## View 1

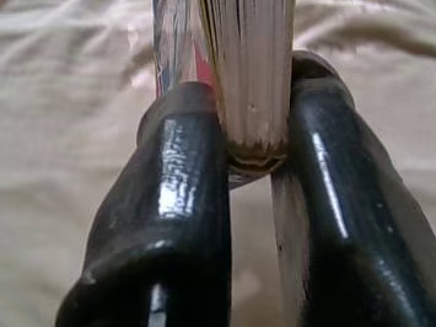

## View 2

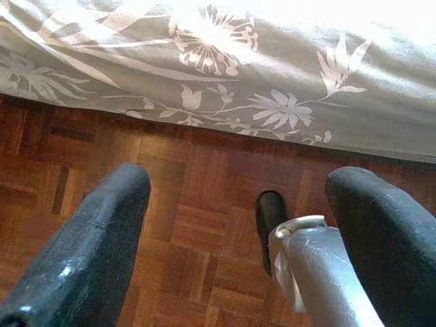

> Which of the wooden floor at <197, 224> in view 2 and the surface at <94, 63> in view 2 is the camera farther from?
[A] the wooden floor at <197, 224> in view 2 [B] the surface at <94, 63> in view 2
A
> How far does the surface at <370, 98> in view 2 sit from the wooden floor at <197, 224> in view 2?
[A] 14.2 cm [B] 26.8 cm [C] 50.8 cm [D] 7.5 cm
C
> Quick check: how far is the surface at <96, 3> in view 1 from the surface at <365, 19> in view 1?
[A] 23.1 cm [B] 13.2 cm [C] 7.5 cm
A
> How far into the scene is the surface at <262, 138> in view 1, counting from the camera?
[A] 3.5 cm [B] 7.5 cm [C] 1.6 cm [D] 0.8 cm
B
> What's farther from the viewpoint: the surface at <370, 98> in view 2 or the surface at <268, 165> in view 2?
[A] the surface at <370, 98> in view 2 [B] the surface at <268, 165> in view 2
B
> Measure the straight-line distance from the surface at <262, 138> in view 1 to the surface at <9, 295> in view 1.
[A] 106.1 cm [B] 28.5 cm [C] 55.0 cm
B
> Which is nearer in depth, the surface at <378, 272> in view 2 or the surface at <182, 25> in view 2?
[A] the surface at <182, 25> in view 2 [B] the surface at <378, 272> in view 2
B
